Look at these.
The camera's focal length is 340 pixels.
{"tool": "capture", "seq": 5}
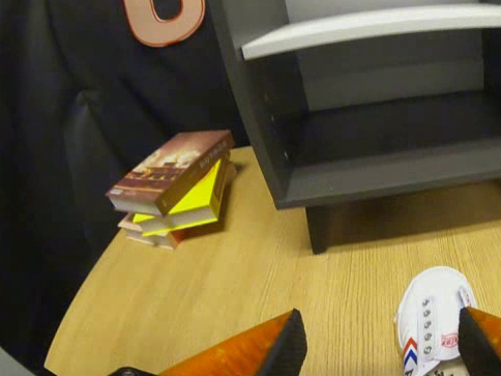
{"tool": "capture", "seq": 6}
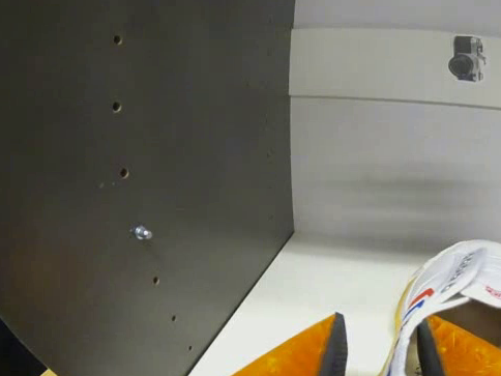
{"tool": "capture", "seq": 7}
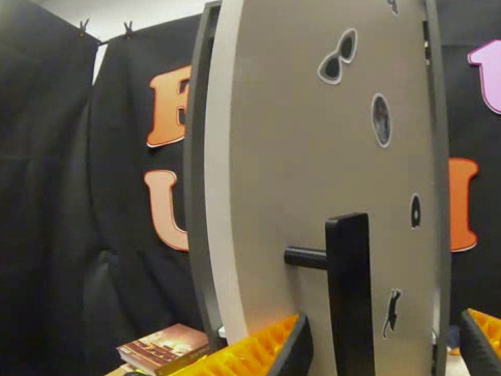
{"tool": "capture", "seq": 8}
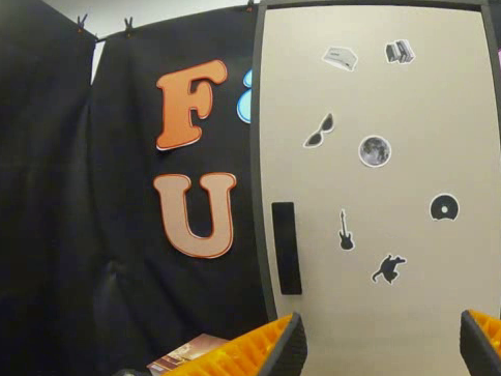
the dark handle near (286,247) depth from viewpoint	48.2 cm
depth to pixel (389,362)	46.1 cm
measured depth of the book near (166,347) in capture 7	81.9 cm
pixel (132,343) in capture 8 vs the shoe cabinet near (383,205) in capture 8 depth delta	72.9 cm
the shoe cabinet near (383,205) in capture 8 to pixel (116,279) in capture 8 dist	114.2 cm
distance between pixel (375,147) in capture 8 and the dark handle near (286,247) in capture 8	20.9 cm
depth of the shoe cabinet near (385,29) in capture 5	27.6 cm
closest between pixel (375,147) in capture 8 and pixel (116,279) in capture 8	pixel (375,147) in capture 8
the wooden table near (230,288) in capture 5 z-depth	50.8 cm
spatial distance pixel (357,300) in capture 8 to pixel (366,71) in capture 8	39.1 cm
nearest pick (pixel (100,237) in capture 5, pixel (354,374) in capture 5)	pixel (354,374) in capture 5
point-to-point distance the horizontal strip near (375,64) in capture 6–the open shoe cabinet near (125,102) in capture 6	23.0 cm
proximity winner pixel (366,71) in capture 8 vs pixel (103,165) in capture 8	pixel (366,71) in capture 8
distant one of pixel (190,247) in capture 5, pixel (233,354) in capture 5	pixel (190,247) in capture 5
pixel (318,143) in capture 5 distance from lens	54.2 cm
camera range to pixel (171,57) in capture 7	113.4 cm
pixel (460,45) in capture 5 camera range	48.8 cm
